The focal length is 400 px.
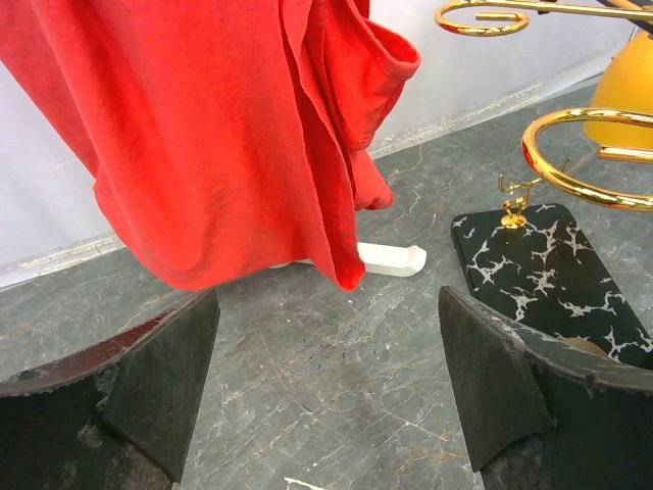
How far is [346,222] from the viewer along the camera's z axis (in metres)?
0.304

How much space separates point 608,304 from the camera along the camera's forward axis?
1.265ft

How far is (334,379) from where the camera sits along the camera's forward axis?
0.393m

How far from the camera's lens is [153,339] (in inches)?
3.79

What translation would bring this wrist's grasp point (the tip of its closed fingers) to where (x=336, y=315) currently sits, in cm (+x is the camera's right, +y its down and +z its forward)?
(0.6, 6.0, 29.2)

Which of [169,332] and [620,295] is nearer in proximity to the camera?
[169,332]

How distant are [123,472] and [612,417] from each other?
0.090 metres

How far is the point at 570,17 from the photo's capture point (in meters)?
0.605

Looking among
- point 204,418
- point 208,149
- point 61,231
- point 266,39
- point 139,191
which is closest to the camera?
point 266,39

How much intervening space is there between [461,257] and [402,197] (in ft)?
0.444

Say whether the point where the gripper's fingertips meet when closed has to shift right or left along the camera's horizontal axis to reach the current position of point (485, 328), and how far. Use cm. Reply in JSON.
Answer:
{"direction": "right", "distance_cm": 4.2}

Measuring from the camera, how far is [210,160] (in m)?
0.305

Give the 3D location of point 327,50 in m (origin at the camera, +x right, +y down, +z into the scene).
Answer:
(-0.003, -0.109, 0.223)

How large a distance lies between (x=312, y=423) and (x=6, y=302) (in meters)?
0.450

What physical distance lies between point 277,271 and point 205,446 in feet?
0.679

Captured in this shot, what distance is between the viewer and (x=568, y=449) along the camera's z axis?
0.222 feet

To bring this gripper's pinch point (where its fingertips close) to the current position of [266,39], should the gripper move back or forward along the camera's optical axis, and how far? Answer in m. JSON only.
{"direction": "forward", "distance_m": 0.085}

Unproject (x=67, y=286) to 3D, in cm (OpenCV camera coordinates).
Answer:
(-35.4, 5.6, 52.6)

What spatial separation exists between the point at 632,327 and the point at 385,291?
0.779 ft

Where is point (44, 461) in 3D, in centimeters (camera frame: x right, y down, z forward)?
(-4.5, 3.4, 6.2)

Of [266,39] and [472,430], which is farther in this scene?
[266,39]

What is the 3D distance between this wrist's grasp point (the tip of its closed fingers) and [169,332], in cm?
6.1

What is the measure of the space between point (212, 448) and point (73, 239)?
0.367 metres

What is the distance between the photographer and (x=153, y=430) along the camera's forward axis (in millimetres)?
95

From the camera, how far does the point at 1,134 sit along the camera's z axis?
43.5 centimetres

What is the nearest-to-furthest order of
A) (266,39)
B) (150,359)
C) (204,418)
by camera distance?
(150,359) < (266,39) < (204,418)
